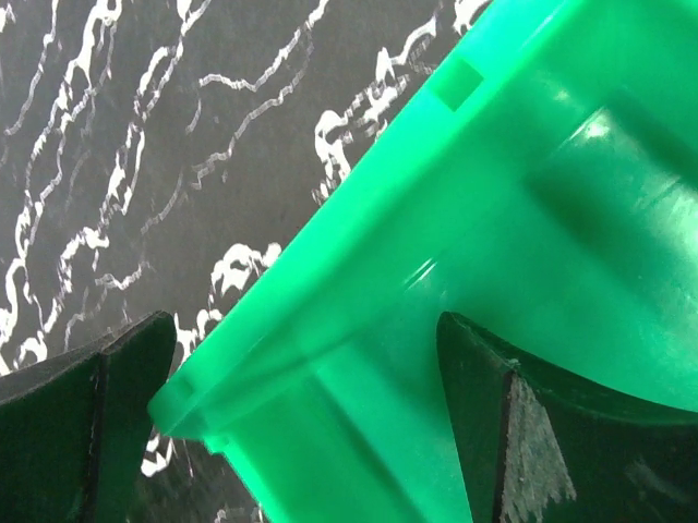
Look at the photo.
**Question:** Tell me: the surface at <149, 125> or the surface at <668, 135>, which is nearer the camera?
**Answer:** The surface at <668, 135>

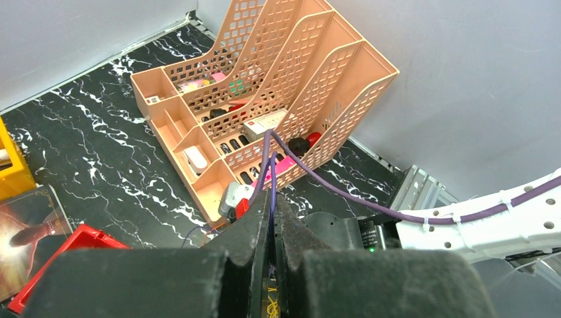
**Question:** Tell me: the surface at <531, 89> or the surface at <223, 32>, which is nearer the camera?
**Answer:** The surface at <531, 89>

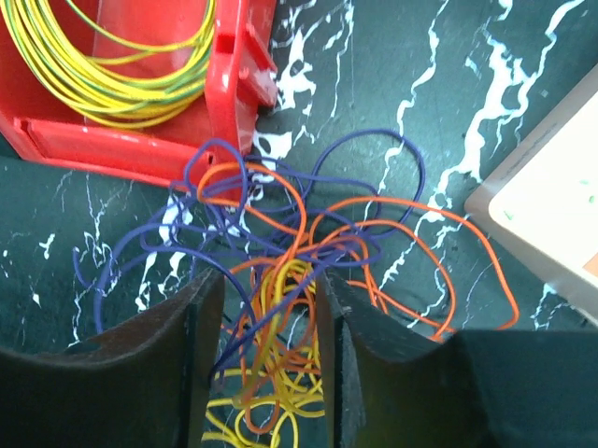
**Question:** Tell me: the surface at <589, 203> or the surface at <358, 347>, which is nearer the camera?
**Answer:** The surface at <358, 347>

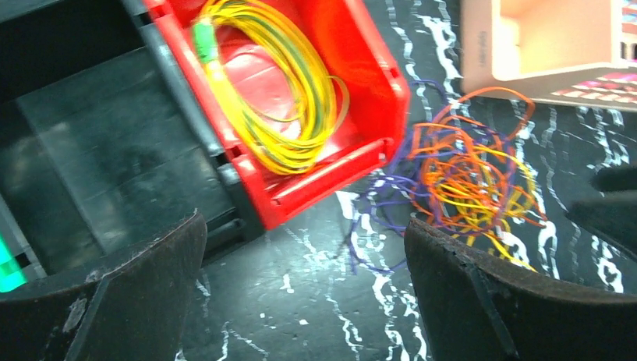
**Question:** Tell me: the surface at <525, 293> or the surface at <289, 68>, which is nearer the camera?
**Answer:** The surface at <525, 293>

